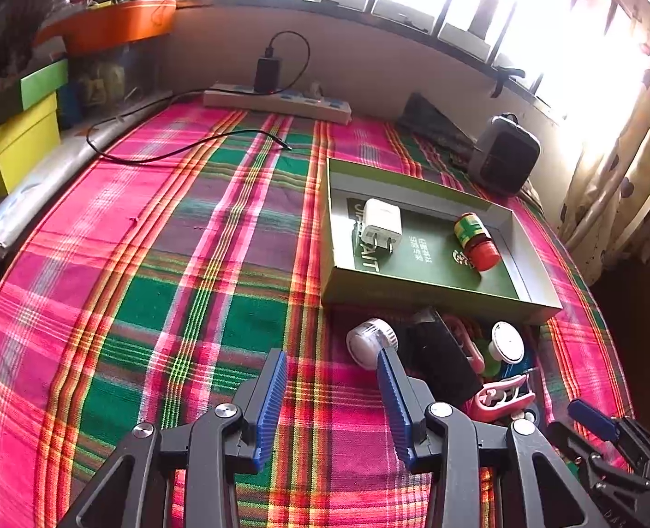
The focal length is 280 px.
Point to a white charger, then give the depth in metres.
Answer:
(381,223), 0.231 metres

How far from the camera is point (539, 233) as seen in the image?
394mm

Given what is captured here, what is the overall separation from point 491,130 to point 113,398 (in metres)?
0.548

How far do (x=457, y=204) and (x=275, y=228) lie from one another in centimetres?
20.7

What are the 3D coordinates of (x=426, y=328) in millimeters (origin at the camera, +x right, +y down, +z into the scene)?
(64, 40, 167)

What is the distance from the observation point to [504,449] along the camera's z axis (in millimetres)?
56

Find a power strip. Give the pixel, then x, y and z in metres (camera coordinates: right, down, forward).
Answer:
[277,101], at (-0.078, -0.271, 0.413)

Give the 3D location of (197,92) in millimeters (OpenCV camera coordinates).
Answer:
(-230, -314, 411)

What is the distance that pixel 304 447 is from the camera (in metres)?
0.125

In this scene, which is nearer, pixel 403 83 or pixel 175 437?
pixel 175 437

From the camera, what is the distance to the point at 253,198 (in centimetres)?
25.0

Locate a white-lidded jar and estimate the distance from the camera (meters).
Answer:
(369, 343), 0.152 meters

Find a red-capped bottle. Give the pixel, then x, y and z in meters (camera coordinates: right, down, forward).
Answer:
[476,242], at (0.148, -0.023, 0.250)

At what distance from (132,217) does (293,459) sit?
0.221 m

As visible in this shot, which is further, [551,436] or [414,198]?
[414,198]

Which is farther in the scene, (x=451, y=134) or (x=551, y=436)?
(x=451, y=134)

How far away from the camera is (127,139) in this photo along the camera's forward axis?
0.288 m

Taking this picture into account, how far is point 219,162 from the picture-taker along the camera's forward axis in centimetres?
28.1

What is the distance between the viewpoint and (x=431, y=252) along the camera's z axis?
0.835 feet

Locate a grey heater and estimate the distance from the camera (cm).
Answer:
(506, 154), 37.6 cm

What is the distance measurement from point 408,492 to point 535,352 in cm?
18.4

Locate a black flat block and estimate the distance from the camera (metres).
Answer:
(441, 357), 0.156 metres

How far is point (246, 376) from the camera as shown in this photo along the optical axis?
145 millimetres
